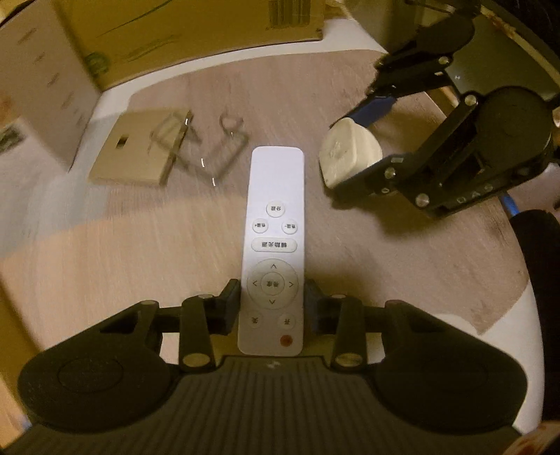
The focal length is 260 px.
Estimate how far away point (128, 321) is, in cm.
7.4
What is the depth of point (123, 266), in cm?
17.5
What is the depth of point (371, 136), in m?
0.166
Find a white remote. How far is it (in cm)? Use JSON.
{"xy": [271, 312], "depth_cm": 14.7}
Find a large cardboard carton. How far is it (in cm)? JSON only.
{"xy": [131, 38], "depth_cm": 22.3}
